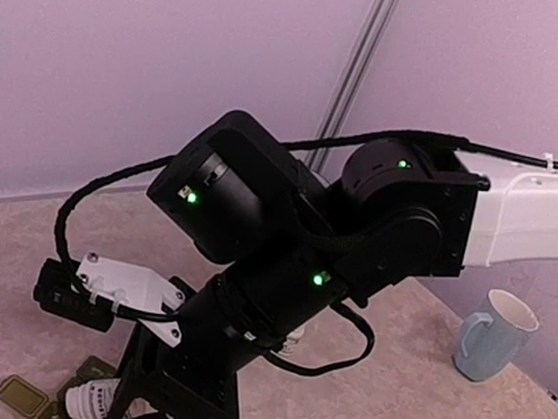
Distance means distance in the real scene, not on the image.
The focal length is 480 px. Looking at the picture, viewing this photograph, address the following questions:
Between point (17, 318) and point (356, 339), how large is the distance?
399mm

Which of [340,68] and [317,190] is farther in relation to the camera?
[340,68]

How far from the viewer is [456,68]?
784mm

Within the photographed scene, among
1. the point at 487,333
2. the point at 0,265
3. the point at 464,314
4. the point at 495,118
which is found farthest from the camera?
the point at 464,314

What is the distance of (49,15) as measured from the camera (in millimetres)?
509

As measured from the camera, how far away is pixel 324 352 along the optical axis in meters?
0.547

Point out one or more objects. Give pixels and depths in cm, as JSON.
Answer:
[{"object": "pale blue mug", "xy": [493, 337], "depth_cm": 55.1}]

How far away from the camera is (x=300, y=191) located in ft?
0.814

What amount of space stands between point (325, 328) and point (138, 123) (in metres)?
0.396

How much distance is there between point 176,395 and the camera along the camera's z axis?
26.9 centimetres

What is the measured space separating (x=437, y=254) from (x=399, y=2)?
29.71 inches

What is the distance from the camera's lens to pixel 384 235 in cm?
23.1

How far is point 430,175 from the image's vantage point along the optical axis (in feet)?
0.773

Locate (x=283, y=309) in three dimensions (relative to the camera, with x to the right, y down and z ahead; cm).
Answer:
(0.2, 5.6, 26.7)

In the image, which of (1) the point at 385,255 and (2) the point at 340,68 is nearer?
(1) the point at 385,255

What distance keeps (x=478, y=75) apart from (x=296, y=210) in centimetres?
64.8

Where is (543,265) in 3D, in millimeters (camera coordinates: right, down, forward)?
(430, 86, 700)

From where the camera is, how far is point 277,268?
0.262 metres
